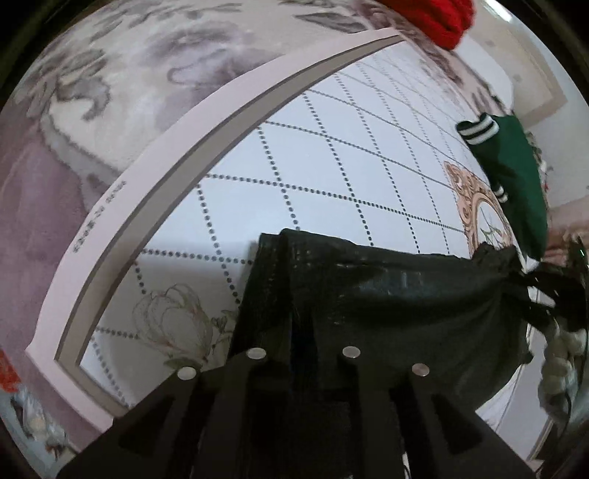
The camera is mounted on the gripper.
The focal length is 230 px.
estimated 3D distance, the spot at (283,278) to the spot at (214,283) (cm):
4.7
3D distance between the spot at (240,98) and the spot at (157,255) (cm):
15.3
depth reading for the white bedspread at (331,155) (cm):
19.0
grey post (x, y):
Not found
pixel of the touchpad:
Not visible
